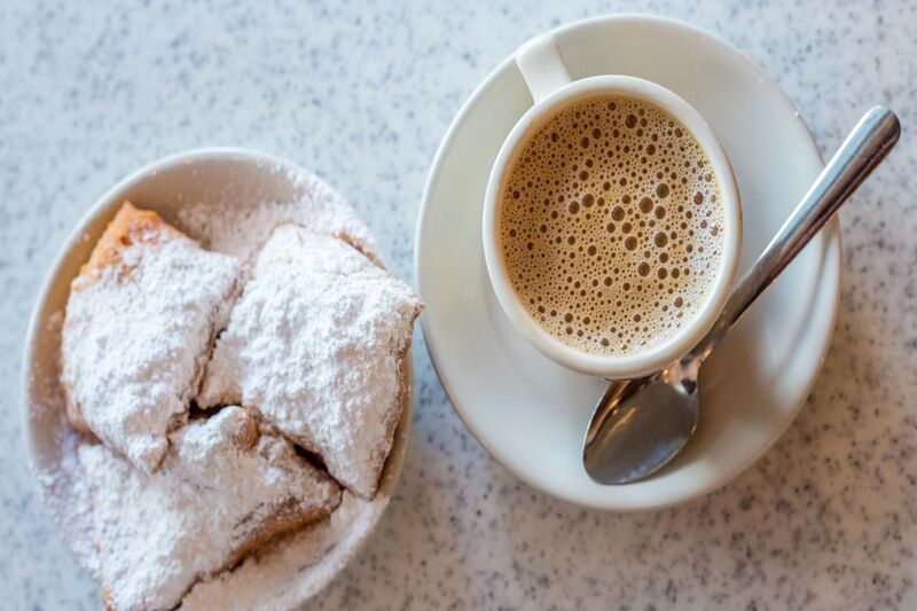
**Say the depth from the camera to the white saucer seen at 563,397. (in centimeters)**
The camera is 47.2 cm from the white saucer seen at 563,397.

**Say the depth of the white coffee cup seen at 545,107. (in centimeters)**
The camera is 44.0 cm from the white coffee cup seen at 545,107.

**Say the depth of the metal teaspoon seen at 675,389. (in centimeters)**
The camera is 46.8 cm from the metal teaspoon seen at 675,389.

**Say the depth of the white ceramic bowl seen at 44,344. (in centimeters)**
The camera is 47.8 cm from the white ceramic bowl seen at 44,344.

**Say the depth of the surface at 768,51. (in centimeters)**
The camera is 49.9 cm from the surface at 768,51.

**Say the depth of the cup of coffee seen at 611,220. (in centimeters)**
The camera is 44.6 cm from the cup of coffee seen at 611,220.

